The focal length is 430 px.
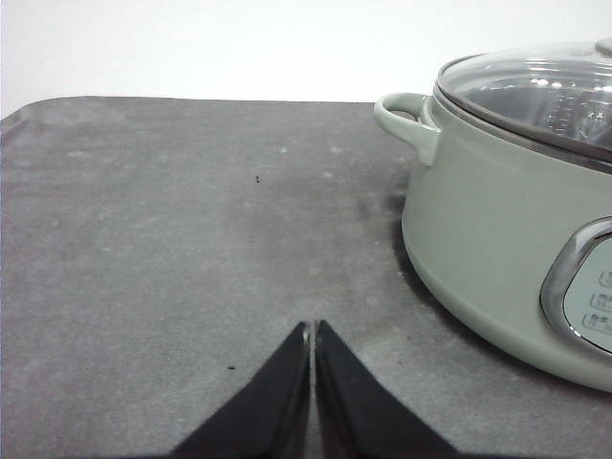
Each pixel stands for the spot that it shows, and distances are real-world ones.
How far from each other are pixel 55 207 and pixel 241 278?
209 mm

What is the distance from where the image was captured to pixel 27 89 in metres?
0.675

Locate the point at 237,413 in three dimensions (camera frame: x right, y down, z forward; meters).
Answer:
(-0.015, 0.034, 0.081)

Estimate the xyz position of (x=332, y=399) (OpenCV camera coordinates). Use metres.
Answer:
(0.003, 0.035, 0.089)

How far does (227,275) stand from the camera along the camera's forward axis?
0.332m

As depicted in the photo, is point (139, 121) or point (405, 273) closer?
point (405, 273)

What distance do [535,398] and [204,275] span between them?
0.767ft

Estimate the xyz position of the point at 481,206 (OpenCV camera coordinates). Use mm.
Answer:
(88, -12, 235)

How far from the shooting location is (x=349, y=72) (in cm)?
71.3

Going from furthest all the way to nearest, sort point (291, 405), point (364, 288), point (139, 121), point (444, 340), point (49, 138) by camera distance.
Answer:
point (139, 121) → point (49, 138) → point (364, 288) → point (444, 340) → point (291, 405)

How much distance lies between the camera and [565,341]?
8.70 inches

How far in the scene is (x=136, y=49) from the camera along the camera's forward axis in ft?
2.174

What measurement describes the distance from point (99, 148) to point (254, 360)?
38.5 centimetres

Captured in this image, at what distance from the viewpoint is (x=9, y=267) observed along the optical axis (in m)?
0.331

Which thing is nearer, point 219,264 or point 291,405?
point 291,405

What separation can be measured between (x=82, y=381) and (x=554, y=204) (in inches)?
10.49

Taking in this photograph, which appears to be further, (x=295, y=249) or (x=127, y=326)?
(x=295, y=249)

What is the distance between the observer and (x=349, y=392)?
8.8 cm

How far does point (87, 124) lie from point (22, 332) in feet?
1.299

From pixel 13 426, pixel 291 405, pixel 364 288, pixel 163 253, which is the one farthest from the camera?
pixel 163 253

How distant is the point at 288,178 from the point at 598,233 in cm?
33.0

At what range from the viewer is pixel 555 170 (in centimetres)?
19.8

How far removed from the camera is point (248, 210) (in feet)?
1.360
